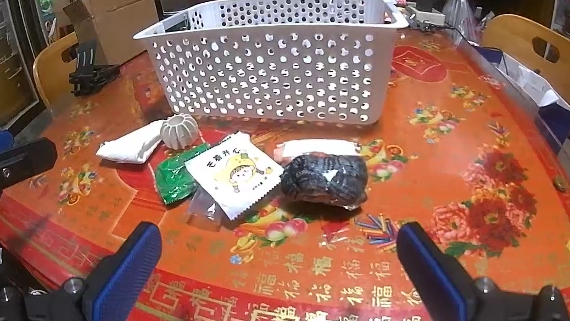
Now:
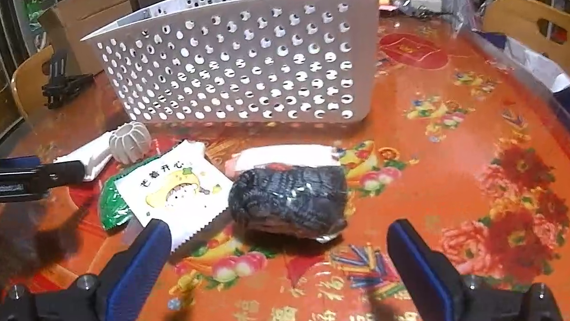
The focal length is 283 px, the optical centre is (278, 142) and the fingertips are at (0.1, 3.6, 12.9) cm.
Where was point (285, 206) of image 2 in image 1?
[327, 181]
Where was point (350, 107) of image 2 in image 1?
[366, 112]
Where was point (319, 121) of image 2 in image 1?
[340, 122]
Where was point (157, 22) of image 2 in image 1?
[215, 33]
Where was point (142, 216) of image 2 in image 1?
[211, 190]
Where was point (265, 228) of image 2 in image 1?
[309, 198]
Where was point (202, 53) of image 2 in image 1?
[252, 62]
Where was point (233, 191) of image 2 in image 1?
[287, 171]
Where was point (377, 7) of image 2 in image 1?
[395, 37]
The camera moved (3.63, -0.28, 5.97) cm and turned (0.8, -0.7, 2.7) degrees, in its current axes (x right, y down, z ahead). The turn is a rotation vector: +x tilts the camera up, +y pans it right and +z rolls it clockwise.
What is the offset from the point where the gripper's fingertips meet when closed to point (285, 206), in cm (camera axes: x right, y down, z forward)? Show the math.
In image 1: (327, 181)
Lens distortion: small
With the camera's turn undone = (327, 181) rotated by (-0.8, 0.7, -2.7) degrees = (333, 183)
Disparity in x = 333 - 285 = 48 px
Pixels from centre = 333 - 278 = 55 px
Depth = (focal length * move right - pixels from centre * move ahead) / disparity = (283 * 3.63 - 55 * 5.97) / 48 = (1027.29 - 328.35) / 48 = 698.94 / 48 = 14.6 cm
Right of the camera = (x - centre x) * depth / focal length = (285 - 278) * 14.6 / 283 = 0.4 cm
Down from the camera = (y - centre y) * depth / focal length = (206 - 142) * 14.6 / 283 = 3.3 cm
Offset = (right, down, depth) - fingertips = (0.4, 3.3, 14.6) - (0.1, 3.6, 12.9) = (0.3, -0.3, 1.7) cm
Between the fingers? no
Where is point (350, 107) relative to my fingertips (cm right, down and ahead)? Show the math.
In image 1: (366, 112)
Lens distortion: too large to triangulate
Depth by eye ~ 22.9 cm
Right of the camera ~ 6.0 cm
Down from the camera ~ -2.9 cm
Offset = (right, down, depth) - fingertips = (6.0, -2.9, 22.9) - (0.1, 3.6, 12.9) = (5.9, -6.5, 10.0) cm
Between the fingers? no
